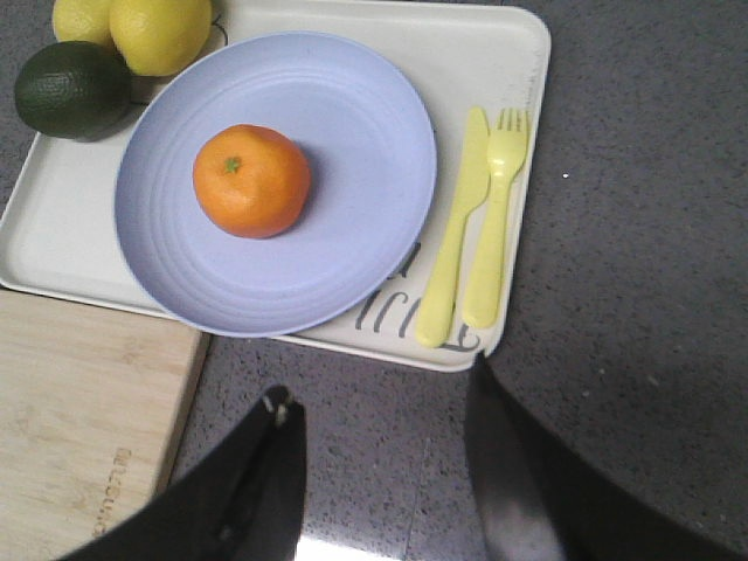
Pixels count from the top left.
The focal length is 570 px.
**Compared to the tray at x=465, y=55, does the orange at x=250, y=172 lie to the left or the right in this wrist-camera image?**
Left

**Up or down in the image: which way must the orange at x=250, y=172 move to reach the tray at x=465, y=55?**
Up

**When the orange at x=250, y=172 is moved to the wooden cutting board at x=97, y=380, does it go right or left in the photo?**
Left

